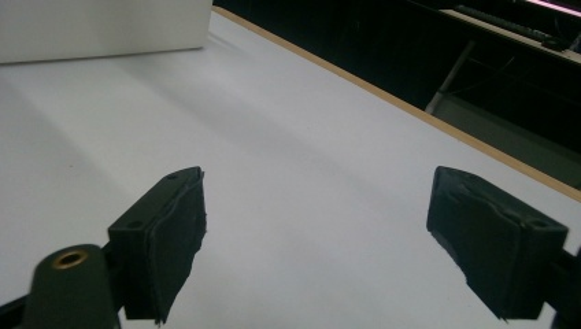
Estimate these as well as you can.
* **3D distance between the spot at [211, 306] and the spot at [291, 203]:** 96 mm.
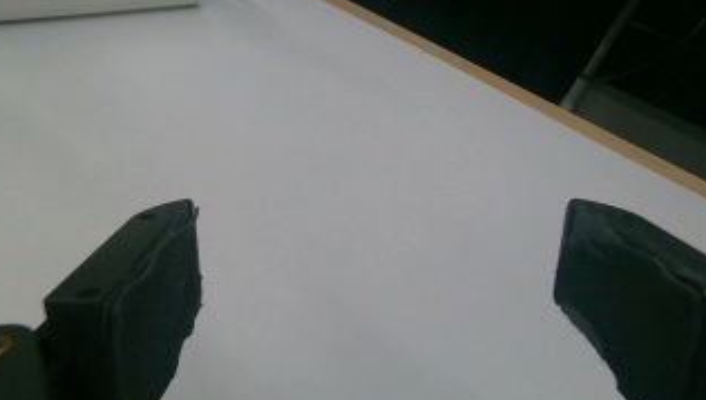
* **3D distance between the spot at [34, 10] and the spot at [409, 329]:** 305 mm.
